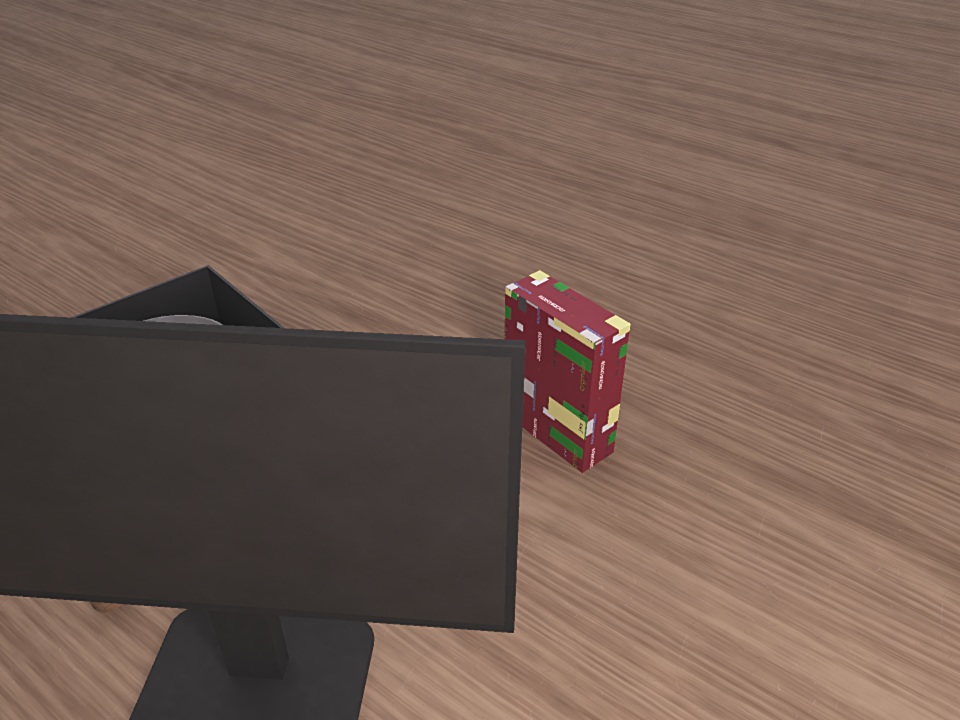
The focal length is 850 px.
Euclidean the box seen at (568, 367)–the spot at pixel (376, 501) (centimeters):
42
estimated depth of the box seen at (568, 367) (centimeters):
103
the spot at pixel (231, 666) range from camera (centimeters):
85
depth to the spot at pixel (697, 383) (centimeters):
124
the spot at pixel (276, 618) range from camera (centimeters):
83
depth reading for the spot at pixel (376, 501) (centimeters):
67
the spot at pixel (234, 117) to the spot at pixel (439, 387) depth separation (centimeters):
144
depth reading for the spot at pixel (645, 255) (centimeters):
153
